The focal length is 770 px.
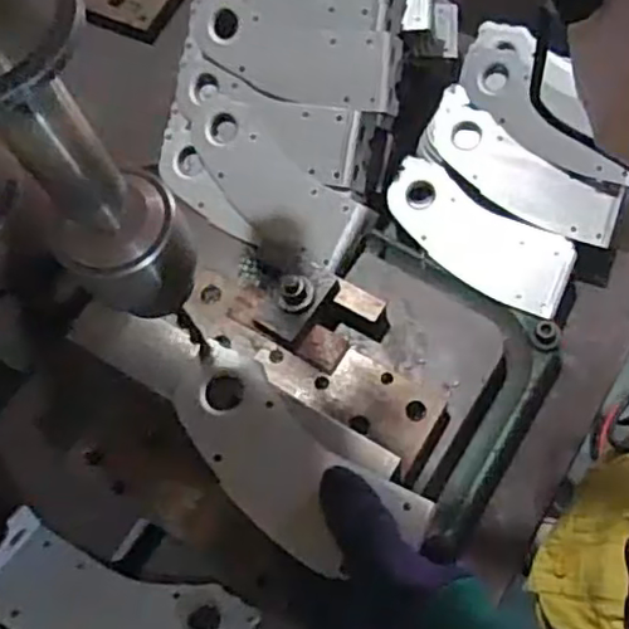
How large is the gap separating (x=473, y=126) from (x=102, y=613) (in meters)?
0.476

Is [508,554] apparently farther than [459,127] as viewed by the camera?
No

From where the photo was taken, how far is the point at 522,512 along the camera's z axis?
601 mm

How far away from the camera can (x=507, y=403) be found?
1.948 feet

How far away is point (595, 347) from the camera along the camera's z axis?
0.648 m

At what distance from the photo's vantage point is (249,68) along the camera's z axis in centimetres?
63.6

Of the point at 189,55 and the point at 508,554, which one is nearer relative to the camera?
the point at 508,554

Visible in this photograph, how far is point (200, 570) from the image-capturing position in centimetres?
54.4

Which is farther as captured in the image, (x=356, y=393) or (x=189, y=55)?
(x=189, y=55)

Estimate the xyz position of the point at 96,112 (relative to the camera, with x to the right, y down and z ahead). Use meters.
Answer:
(-0.217, -0.205, 0.807)

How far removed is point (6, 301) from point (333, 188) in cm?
26.3

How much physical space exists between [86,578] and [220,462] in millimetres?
169

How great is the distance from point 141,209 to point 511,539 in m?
0.406

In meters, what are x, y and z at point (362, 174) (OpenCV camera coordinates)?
(0.041, -0.113, 0.614)

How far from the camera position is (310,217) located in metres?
0.614

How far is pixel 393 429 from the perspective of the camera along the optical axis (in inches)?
21.51

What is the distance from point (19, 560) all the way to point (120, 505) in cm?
7.5

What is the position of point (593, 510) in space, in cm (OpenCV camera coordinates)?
(16.0, 11.2, 42.4)

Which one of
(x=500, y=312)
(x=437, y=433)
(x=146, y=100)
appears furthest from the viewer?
(x=146, y=100)

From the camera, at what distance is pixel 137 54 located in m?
0.814

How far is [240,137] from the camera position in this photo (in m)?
0.637

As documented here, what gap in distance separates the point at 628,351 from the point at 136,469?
1.339 ft

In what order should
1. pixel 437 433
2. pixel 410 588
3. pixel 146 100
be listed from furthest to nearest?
pixel 146 100
pixel 437 433
pixel 410 588
